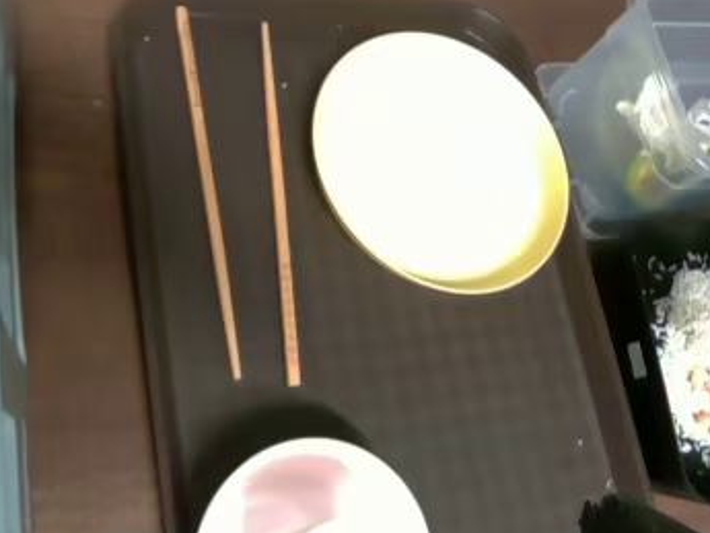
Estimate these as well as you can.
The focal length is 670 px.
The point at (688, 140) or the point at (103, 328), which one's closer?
point at (103, 328)
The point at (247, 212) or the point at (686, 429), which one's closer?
point at (247, 212)
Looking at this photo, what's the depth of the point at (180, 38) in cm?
42.1
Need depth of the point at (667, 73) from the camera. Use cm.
42.8
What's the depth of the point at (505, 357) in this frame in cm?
44.2
